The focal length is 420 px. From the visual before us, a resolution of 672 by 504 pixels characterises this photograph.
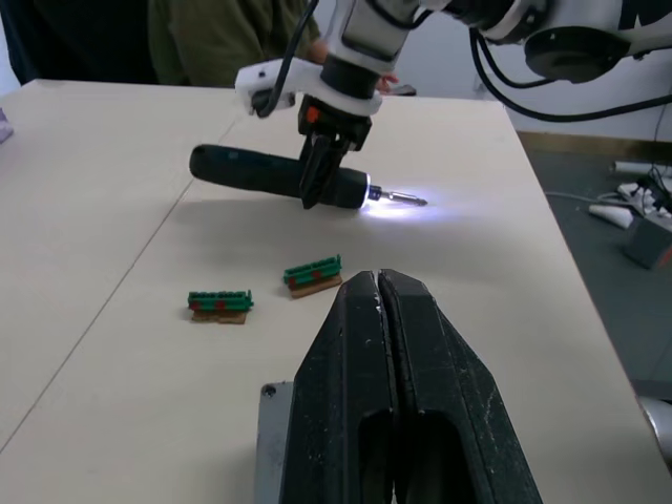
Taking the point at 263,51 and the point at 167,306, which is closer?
the point at 167,306

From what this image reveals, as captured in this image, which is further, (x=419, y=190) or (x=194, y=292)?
(x=419, y=190)

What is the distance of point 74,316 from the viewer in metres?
0.330

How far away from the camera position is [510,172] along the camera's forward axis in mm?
501

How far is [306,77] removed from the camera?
35.1 cm

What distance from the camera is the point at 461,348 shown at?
0.221 ft

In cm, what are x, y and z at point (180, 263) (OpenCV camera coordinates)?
(-13.8, 1.3, 37.2)

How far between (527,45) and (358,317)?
12.67 inches

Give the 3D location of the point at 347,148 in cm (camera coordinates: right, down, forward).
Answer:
(1.1, -9.0, 37.7)

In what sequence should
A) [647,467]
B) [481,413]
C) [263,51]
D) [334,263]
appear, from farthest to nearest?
1. [263,51]
2. [334,263]
3. [647,467]
4. [481,413]

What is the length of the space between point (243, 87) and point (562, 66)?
0.826 feet

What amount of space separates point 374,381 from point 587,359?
30.5 cm

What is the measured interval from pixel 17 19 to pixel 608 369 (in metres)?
1.171

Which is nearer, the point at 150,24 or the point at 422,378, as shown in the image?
the point at 422,378

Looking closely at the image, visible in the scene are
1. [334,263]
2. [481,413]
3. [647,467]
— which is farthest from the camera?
[334,263]

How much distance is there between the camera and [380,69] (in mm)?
345

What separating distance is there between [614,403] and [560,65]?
0.790ft

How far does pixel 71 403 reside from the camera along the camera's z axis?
27.3 centimetres

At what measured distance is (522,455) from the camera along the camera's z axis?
0.055 metres

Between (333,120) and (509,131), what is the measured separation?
34.4 centimetres

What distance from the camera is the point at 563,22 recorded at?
0.937 ft

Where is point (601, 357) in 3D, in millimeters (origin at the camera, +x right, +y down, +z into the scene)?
(195, 80, 303)

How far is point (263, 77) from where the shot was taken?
1.172 feet
